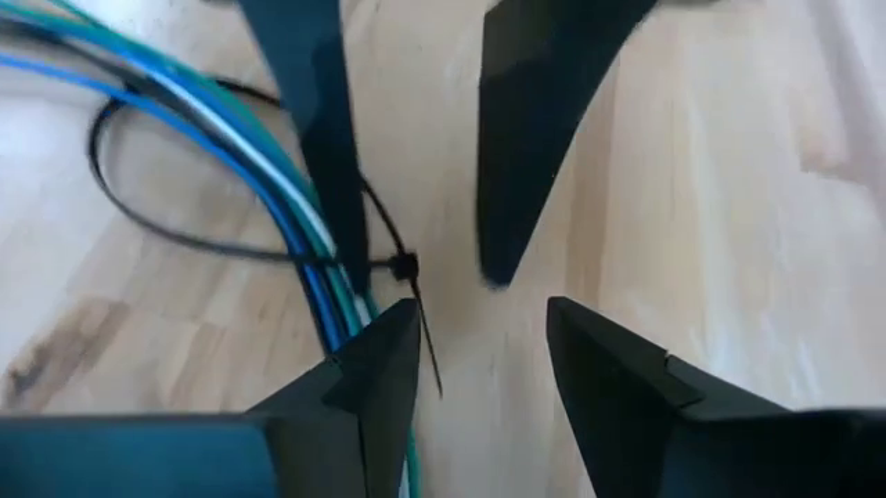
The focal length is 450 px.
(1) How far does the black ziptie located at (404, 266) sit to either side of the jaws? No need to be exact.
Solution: Left 21 millimeters
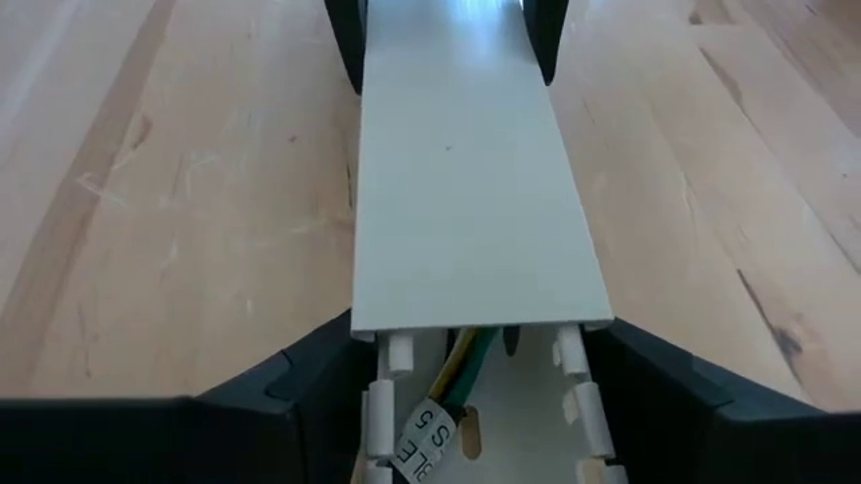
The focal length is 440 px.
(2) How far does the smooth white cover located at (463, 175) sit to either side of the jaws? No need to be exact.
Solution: Left 3 millimeters
